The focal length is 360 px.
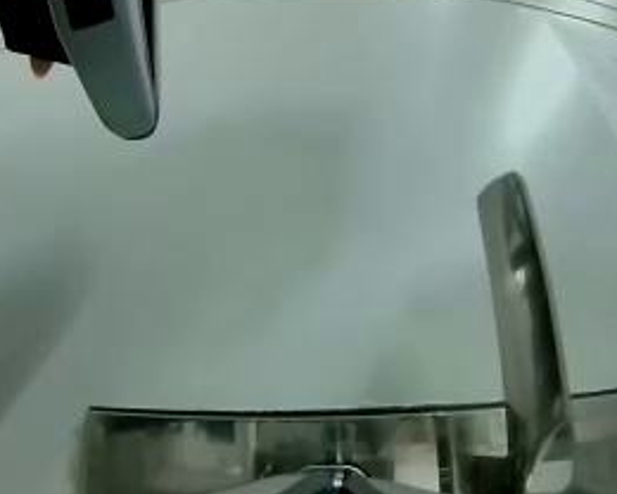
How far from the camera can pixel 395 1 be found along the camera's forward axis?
1.126 ft

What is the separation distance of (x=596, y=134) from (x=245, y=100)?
287mm

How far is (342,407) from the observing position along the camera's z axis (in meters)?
0.162

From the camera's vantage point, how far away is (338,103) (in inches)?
10.38

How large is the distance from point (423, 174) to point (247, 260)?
12.4 centimetres

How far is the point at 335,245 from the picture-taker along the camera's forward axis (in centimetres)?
20.5

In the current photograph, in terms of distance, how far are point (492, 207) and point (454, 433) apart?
0.106 meters

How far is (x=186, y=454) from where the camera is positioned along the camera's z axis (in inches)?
5.92

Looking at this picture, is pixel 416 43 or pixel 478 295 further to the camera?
pixel 416 43

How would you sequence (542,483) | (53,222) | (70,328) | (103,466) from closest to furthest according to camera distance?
(542,483) < (103,466) < (70,328) < (53,222)

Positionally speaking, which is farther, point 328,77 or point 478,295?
point 328,77

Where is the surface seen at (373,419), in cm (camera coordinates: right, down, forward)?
(3.0, 8.1, 15.4)

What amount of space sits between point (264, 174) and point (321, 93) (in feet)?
0.288

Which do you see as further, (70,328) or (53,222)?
(53,222)

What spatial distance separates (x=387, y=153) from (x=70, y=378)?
0.241 meters

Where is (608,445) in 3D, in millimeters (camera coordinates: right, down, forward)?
(157, 101, 131)

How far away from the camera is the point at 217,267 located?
0.673 ft

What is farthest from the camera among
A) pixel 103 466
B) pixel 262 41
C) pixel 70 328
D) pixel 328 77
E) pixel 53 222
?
pixel 262 41

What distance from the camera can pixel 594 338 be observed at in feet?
0.536

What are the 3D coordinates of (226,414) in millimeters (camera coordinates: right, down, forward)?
(-42, 81, 163)

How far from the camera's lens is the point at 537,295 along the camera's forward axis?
0.358ft

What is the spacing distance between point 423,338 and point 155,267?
0.522 ft

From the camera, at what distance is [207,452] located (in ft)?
0.494
